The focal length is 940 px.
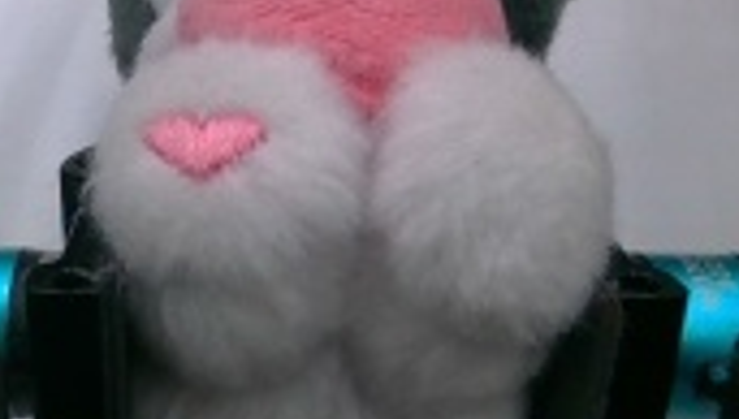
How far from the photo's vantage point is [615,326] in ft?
0.25

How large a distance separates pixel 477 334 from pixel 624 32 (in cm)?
27.9

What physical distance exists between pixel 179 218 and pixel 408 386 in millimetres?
22

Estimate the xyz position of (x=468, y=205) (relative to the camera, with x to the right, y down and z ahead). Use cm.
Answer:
(0.7, 0.0, 7.0)

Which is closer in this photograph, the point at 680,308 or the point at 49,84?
the point at 680,308

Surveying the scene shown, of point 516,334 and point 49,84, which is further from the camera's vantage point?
point 49,84

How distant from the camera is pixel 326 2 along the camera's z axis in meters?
0.08

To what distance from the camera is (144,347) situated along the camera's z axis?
76 millimetres

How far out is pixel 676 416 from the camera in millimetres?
85

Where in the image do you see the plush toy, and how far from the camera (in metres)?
[343, 170], 0.071 metres

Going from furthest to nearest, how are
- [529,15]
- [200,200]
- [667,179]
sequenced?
1. [667,179]
2. [529,15]
3. [200,200]

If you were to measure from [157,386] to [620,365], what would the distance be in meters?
0.04

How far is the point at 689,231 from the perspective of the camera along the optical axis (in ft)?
0.95

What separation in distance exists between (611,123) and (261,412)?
25.4 cm

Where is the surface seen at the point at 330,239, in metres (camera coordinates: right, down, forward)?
(-0.003, 0.002, 0.070)

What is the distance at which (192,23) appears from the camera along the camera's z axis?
81 mm

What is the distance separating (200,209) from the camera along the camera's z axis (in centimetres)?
6.8

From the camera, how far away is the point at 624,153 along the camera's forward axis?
30.5 centimetres
